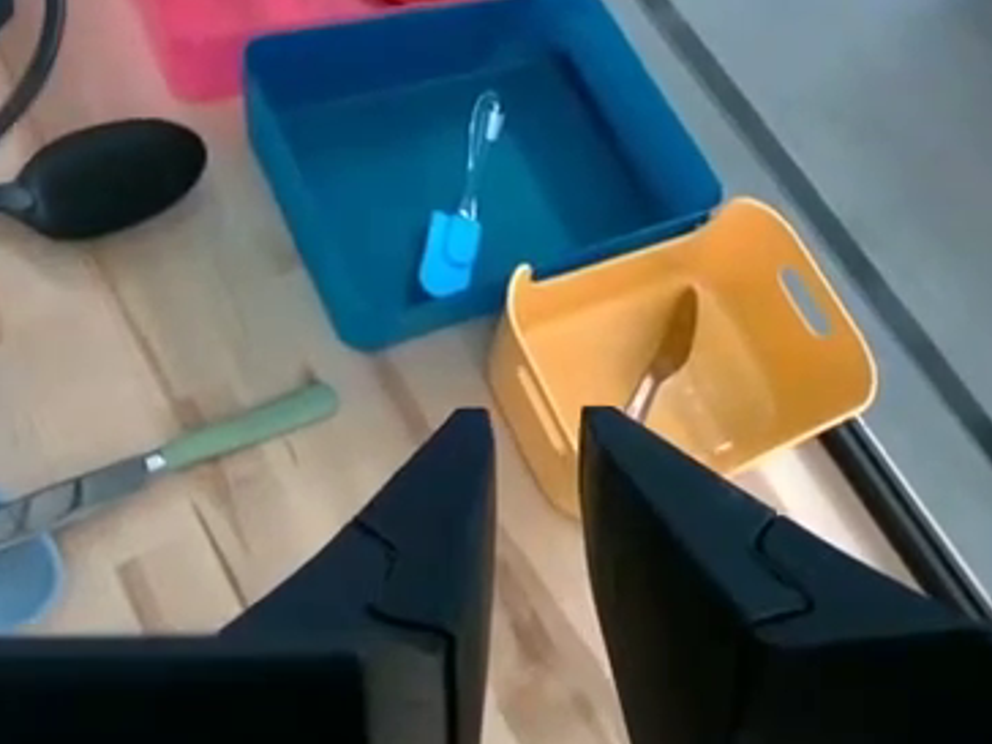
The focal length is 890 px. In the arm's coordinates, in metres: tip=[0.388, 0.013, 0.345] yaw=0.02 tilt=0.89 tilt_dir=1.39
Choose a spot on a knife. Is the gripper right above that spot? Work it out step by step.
Knife: pixel (85, 494)
Spot straight below the gripper: (309, 700)
Gap right in the image ≈ -0.111 m
Gap up in the image ≈ 0.083 m
Image right, in the arm's axes = (cos(yaw), sin(yaw)) = (cos(0.02), sin(0.02)) = (1.000, 0.020)
Image up, in the arm's axes = (-sin(yaw), cos(yaw)) = (-0.020, 1.000)
Move = gap right × image right + gap up × image up = -0.111 × (1.000, 0.020) + 0.083 × (-0.020, 1.000) = (-0.113, 0.081) m
Goal = tip + move = (0.388, 0.013) + (-0.113, 0.081) = (0.275, 0.094) m
Distance to move = √((-0.113)² + 0.081²) = 0.139 m
Lined up (within 0.02 m)? 0.139 ≥ 0.02, so no
